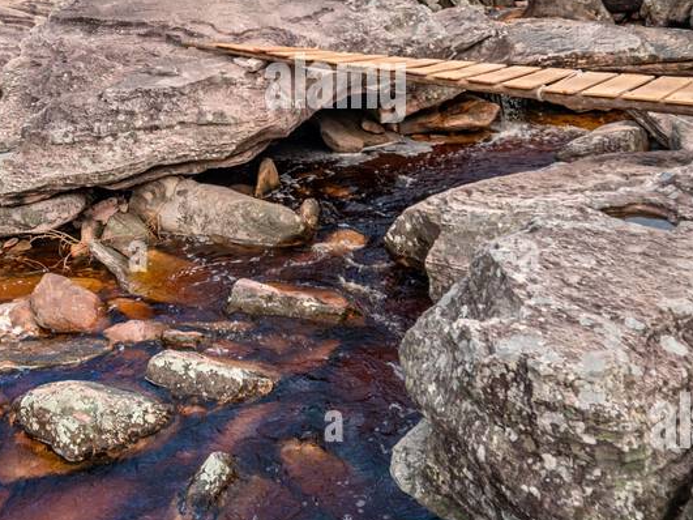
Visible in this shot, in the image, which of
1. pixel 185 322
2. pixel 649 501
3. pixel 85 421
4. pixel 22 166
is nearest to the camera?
pixel 649 501

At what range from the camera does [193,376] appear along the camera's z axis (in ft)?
14.2

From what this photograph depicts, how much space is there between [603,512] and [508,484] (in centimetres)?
34

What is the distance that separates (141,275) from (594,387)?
4.40 m

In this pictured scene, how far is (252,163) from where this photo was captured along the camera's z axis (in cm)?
783

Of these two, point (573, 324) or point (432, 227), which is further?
point (432, 227)

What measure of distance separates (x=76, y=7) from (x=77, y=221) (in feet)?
10.7

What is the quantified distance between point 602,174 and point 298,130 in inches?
185

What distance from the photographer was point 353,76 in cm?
718

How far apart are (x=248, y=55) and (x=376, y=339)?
12.1ft

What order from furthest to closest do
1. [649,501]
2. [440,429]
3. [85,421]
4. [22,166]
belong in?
[22,166] → [85,421] → [440,429] → [649,501]

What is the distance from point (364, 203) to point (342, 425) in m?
3.47

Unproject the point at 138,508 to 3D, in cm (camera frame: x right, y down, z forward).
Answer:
(-106, 121, 354)

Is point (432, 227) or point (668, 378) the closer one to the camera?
point (668, 378)

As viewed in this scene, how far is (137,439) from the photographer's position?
12.9 ft

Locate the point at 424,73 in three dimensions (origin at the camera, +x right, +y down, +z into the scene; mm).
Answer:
(751, -1829, 6023)

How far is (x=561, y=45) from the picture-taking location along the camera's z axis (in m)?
9.14

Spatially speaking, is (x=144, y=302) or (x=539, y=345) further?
(x=144, y=302)

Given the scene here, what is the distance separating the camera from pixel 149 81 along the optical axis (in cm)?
654

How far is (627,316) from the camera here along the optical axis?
2660 millimetres

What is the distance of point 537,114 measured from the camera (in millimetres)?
9644

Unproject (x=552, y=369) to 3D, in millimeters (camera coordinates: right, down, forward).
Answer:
(739, 360, 2447)

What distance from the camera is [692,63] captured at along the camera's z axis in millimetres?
9509
